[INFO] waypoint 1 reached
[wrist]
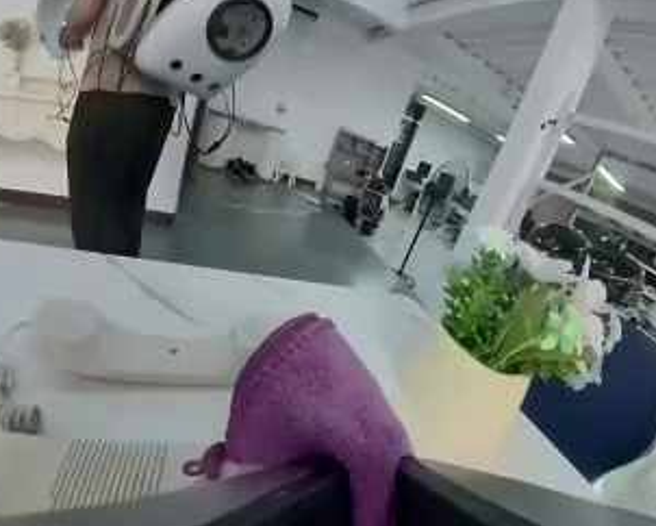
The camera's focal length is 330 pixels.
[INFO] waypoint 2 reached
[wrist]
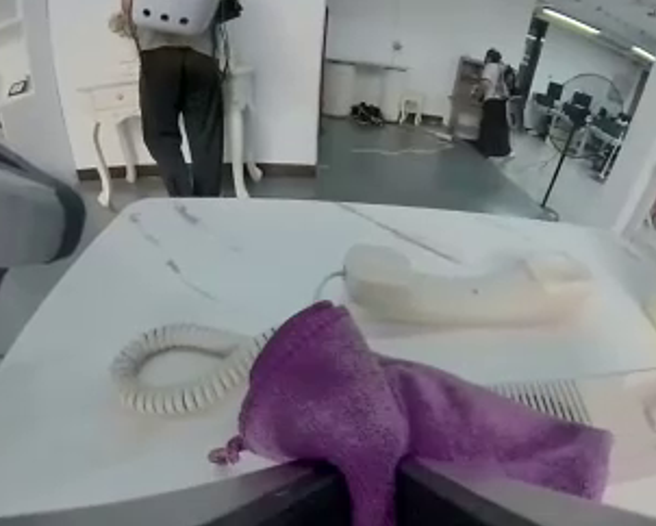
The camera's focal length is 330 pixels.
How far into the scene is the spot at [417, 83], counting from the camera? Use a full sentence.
Measured from the camera, the spot at [417, 83] is 14.4 ft away.
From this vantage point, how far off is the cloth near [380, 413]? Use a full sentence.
The camera sees the cloth near [380, 413] at a depth of 0.3 ft.
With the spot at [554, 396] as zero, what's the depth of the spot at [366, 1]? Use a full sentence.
Measured from the camera, the spot at [366, 1] sits behind the spot at [554, 396] by 12.0 ft.
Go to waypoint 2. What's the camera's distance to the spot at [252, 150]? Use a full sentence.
In camera coordinates, the spot at [252, 150] has a depth of 7.9 ft.
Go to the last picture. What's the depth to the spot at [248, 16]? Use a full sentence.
The range from the camera to the spot at [248, 16] is 6.1 ft.
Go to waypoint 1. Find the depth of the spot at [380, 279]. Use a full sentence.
Along the camera's viewing axis, the spot at [380, 279] is 9.9 ft out.
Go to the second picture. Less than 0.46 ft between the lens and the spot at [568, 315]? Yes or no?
no
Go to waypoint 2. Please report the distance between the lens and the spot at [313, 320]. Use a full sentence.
Relative to the camera, the spot at [313, 320] sits at a depth of 0.4 ft.
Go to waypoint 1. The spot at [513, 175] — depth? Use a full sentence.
The spot at [513, 175] lies at roughly 5.6 ft from the camera.
